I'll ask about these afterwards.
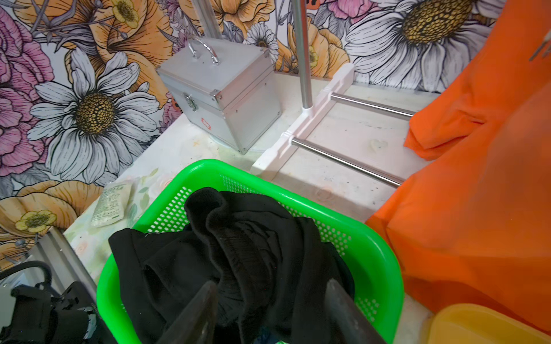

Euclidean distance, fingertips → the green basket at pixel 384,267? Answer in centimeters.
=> 18.2
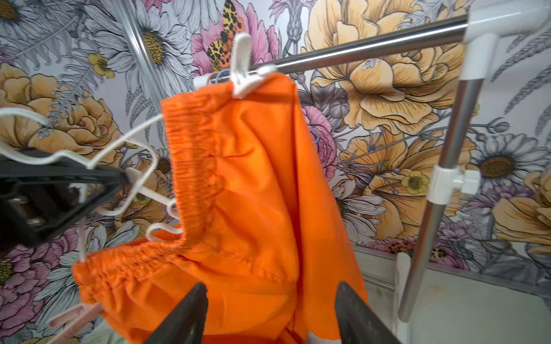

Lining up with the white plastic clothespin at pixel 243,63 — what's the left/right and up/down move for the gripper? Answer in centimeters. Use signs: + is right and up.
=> [-2.5, +9.7]
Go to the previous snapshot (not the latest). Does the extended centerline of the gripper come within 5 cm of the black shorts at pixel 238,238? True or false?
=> false
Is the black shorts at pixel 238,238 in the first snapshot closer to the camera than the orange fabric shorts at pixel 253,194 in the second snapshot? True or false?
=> false
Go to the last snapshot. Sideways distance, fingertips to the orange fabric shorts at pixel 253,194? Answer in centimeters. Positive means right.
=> -1.8
